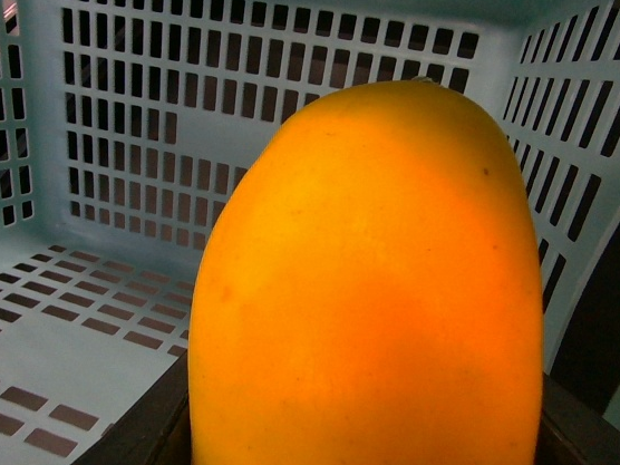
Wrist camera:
[INFO] the point at (x=142, y=310) vs the mango located at (x=369, y=300) nearer: mango located at (x=369, y=300)
[INFO] the point at (x=300, y=168) distance from viewpoint (inches): 2.6
[INFO] the point at (x=46, y=290) depth estimate (inches): 11.9
[INFO] camera range to the point at (x=332, y=288) (inches): 2.4
[INFO] distance to the point at (x=610, y=2) minus distance to the point at (x=307, y=178) (inches): 3.6
[INFO] distance from camera to the point at (x=355, y=290) (inches): 2.4
